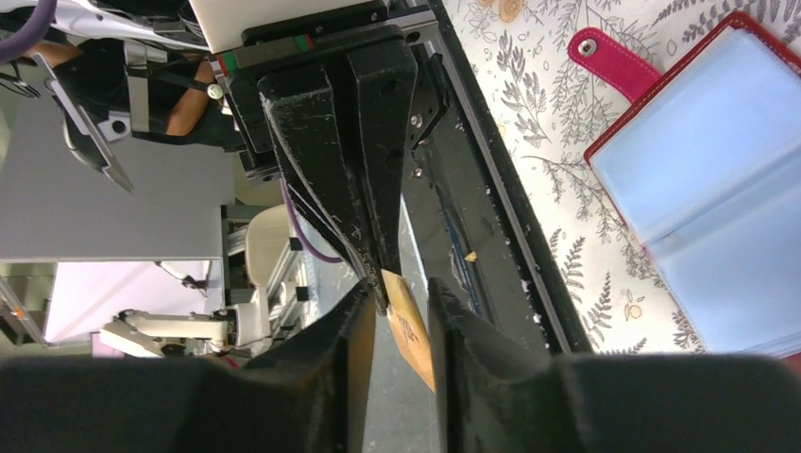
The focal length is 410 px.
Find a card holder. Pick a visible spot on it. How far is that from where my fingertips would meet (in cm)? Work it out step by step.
Where the fingertips would meet: at (402, 281), depth ≈ 14.9 cm
Card holder: at (693, 160), depth ≈ 20.7 cm
Ahead = object depth - fingertip depth = 20.7 - 14.9 = 5.8 cm
Right of the fingertips ≈ 14.9 cm
Down from the fingertips ≈ -5.4 cm
Straight-line distance = sqrt(ahead^2 + right^2 + down^2) = sqrt(5.8^2 + 14.9^2 + (-5.4)^2) = 16.9 cm
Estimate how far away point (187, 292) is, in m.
2.991
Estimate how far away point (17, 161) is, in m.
1.812
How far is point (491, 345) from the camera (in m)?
0.080
